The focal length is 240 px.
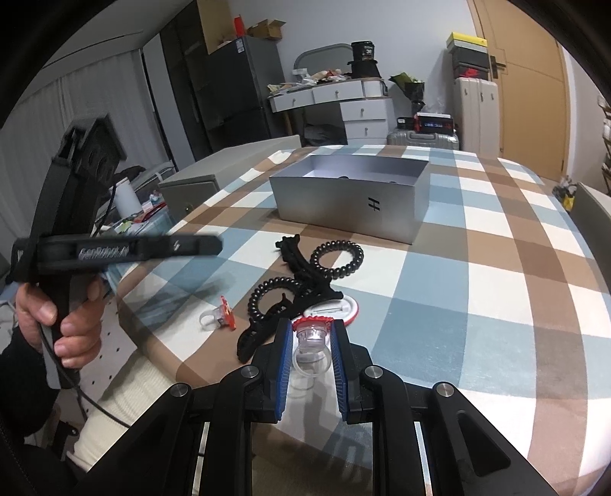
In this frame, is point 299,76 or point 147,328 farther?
point 299,76

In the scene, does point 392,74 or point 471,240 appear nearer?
point 471,240

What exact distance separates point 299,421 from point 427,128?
59.99 inches

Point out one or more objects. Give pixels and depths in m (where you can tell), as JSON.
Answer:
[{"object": "hair ties", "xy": [336, 260]}, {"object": "clear ring", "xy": [310, 345]}, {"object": "open box", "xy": [349, 198], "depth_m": 0.234}]

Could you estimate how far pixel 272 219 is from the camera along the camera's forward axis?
326 millimetres

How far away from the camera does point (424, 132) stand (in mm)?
1145

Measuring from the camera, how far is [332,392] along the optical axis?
13.0cm

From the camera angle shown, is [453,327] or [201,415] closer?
[201,415]

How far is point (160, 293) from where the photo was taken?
243 mm

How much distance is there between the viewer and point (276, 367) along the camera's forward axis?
0.265 ft

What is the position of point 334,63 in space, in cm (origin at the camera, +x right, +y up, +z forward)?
(19.3, 175.7, 147.8)

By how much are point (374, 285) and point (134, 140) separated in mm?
3564

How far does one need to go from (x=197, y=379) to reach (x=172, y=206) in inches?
30.11

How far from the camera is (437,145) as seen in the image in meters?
1.137

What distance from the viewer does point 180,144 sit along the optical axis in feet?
7.858

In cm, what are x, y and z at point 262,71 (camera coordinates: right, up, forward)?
(-44.1, 171.2, 152.2)

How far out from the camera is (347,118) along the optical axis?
1493 mm

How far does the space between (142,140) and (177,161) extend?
66.1 cm
